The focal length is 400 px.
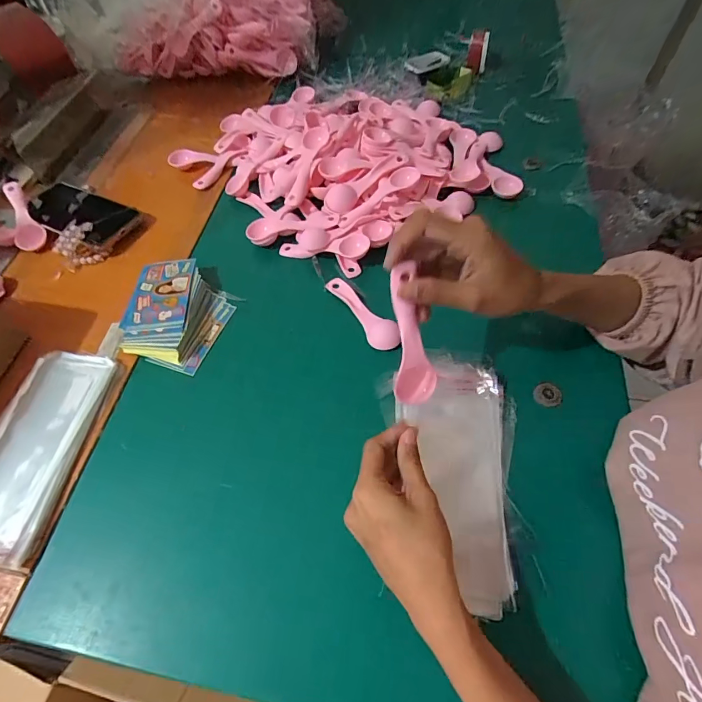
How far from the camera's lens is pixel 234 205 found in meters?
0.535

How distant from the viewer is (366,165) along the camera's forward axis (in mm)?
493

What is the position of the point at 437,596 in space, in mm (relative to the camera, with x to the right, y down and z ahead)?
(51, 145, 238)

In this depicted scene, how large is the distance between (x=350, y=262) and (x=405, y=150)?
6.39 inches

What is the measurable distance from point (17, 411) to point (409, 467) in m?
0.379

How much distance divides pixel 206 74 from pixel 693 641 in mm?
887

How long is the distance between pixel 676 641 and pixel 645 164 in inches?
26.88

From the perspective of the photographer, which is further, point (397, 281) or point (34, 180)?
point (34, 180)

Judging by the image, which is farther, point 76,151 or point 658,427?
point 76,151

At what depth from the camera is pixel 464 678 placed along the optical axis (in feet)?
0.751

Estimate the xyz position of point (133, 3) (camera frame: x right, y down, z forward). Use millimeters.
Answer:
(-388, -619, 720)

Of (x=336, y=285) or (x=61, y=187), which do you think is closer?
(x=336, y=285)

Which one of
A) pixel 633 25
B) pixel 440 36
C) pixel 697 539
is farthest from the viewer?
pixel 440 36

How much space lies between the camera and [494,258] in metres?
0.279

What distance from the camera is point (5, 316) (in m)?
0.412

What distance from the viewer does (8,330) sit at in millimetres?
414

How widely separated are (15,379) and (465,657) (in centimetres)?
47.6

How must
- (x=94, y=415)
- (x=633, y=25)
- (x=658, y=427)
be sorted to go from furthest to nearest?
(x=633, y=25)
(x=94, y=415)
(x=658, y=427)

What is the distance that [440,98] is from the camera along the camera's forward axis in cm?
60.4

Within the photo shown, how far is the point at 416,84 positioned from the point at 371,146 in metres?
0.203

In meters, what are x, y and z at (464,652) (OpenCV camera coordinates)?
(0.064, 0.171, 0.229)

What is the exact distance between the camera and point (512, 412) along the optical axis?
36.3 cm

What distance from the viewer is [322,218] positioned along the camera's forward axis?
48.0cm
